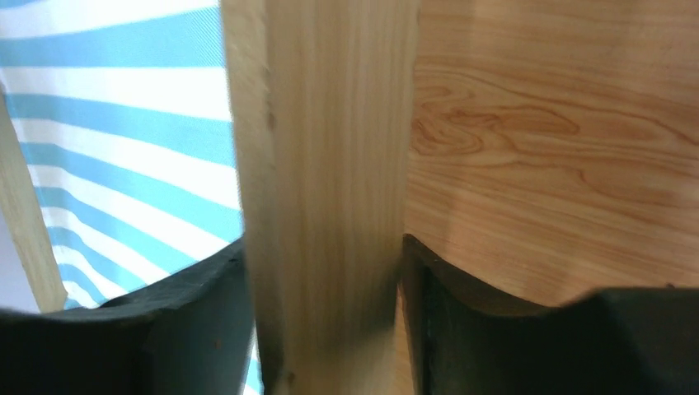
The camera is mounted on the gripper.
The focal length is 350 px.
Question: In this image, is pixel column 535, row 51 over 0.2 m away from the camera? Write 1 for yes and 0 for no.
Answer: 0

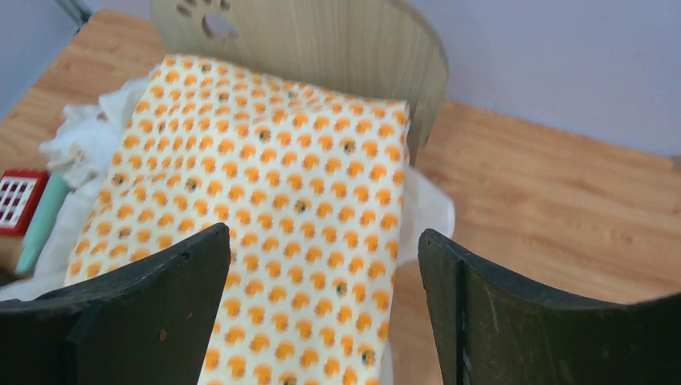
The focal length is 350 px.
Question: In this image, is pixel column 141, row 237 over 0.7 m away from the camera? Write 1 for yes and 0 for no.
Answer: 0

